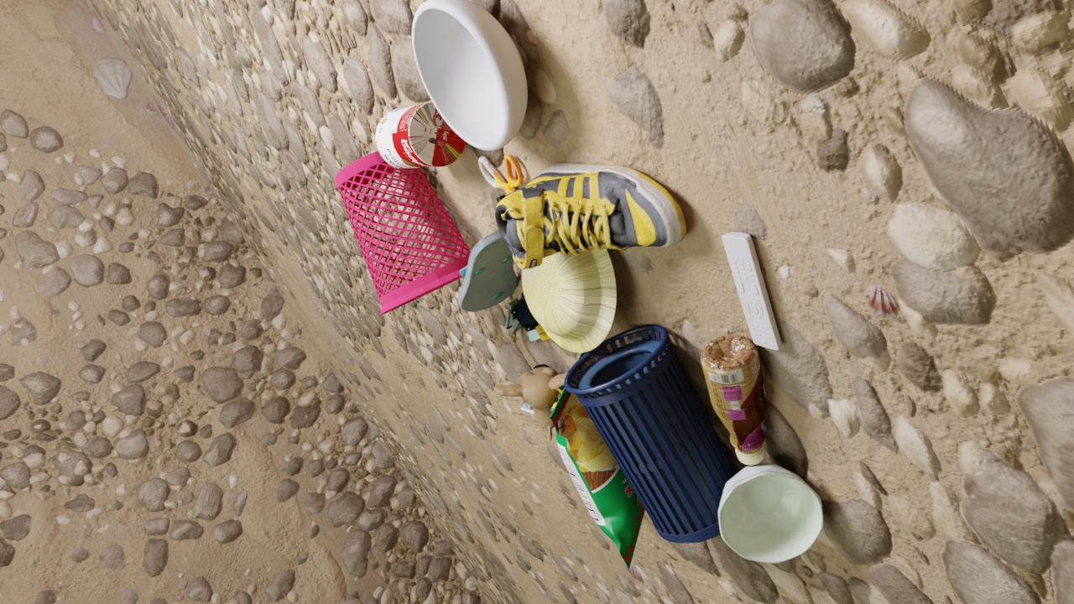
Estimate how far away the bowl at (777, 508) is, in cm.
89.2
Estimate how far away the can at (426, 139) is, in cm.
107.4
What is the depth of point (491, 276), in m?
1.08
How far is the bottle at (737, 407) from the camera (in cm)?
84.9
